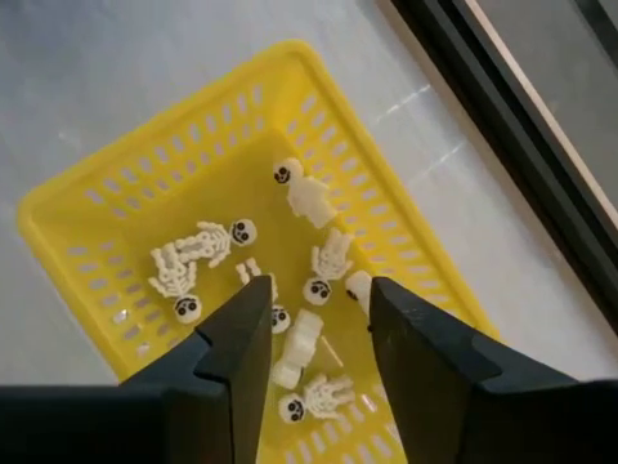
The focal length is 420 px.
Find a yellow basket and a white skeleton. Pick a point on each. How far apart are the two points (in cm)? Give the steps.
Yellow basket: at (183, 174), depth ≈ 17.8 cm
White skeleton: at (309, 204), depth ≈ 19.1 cm
Difference in the image plane ≈ 5.5 cm
Depth difference = 19.1 − 17.8 = 1.3 cm
Straight-line distance = √(difference in the image plane² + depth difference²) = √(5.5² + 1.3²) = 5.7 cm
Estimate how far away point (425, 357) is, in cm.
7.5
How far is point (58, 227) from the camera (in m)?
0.141
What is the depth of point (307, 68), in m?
0.150
